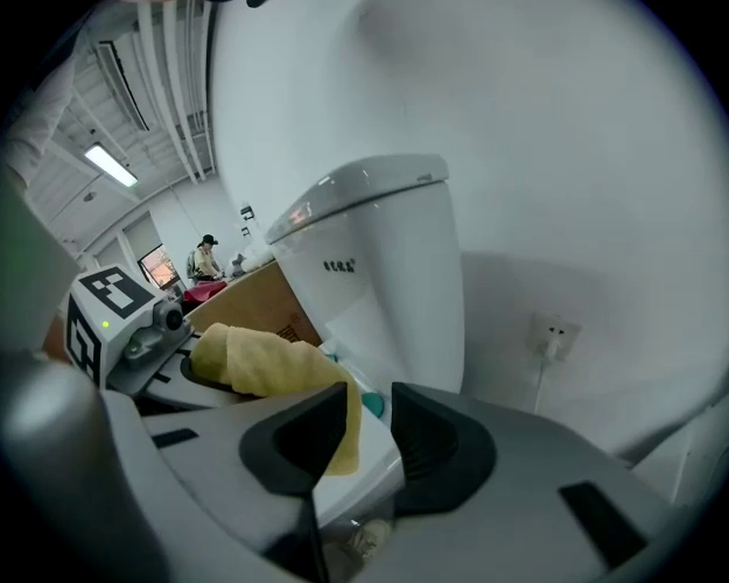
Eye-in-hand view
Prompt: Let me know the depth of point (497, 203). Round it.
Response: Roughly 0.20 meters.

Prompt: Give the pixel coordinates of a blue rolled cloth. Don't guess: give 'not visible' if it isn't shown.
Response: not visible

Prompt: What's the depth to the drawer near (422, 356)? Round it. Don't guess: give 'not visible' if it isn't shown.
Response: not visible

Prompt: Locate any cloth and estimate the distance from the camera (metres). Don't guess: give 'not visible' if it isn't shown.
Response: (266, 367), 0.11 meters

